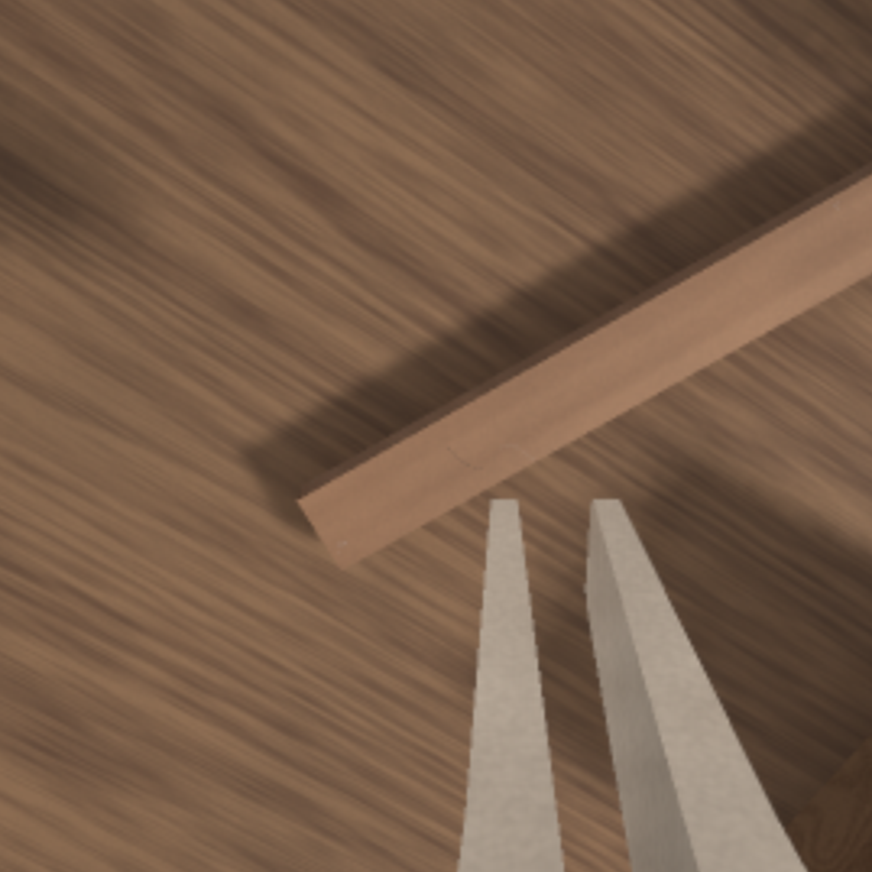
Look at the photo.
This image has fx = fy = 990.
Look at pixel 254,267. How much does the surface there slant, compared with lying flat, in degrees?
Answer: 0 deg
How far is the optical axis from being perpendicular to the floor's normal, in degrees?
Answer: 77 deg
